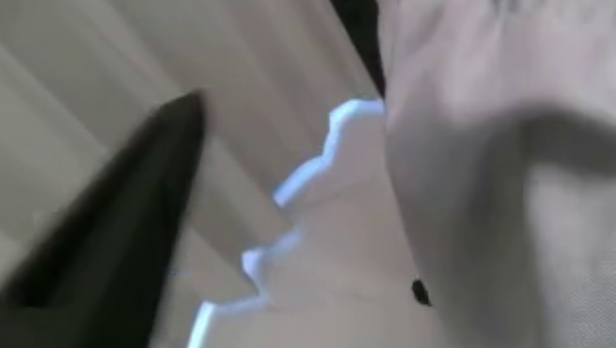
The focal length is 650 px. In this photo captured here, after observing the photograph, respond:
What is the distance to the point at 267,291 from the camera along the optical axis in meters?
1.474

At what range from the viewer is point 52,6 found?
1070 millimetres

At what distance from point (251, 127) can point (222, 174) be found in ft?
0.449

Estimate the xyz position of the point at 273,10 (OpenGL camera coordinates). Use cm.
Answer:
(-7.2, 36.2, -142.4)

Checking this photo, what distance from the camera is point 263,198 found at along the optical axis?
57.93 inches

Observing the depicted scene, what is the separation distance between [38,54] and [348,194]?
748mm

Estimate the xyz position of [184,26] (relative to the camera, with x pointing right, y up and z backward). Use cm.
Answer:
(-23.5, 28.7, -126.5)

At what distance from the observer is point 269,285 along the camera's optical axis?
1484mm

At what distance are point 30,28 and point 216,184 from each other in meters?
0.483

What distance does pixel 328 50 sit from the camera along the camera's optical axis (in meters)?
1.570

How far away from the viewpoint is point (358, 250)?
141.8cm

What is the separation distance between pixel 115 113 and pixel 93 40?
0.446 feet

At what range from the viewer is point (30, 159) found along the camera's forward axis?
1.101 m

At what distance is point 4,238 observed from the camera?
3.609 ft

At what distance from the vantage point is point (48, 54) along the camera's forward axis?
1.084 metres

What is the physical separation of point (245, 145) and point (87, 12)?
18.09 inches

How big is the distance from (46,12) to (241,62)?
1.397ft

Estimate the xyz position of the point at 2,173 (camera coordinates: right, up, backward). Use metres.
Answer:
(-0.479, 0.004, -1.077)
